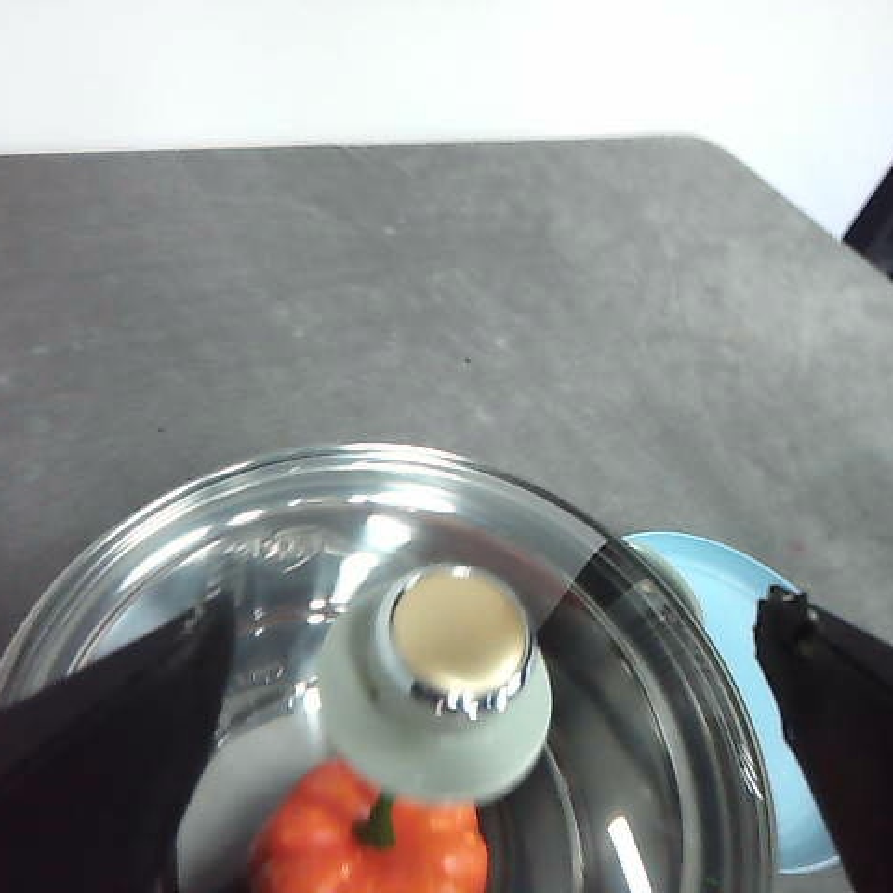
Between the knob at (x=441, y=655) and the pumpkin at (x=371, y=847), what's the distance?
4.0 inches
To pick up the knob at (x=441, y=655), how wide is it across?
2.6 inches
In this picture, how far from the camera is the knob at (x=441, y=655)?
8.9 inches
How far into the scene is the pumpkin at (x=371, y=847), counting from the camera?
11.2 inches
